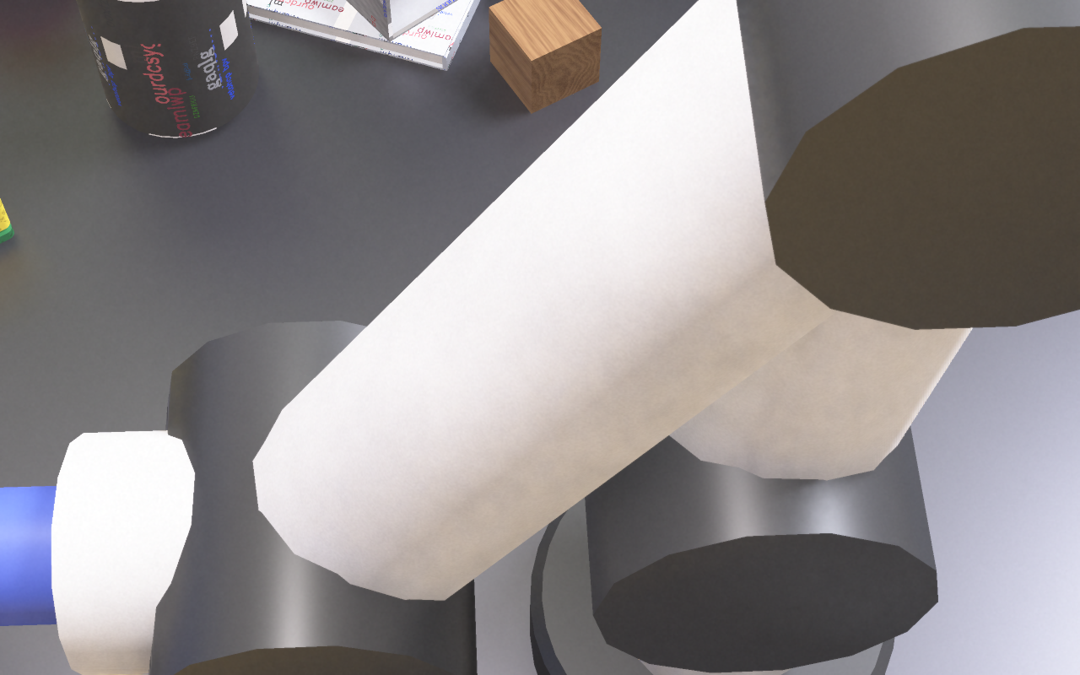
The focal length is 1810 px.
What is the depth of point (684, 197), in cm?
37.7
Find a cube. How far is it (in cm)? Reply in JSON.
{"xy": [544, 48], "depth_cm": 73.8}
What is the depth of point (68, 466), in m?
0.52
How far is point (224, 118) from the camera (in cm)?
74.9
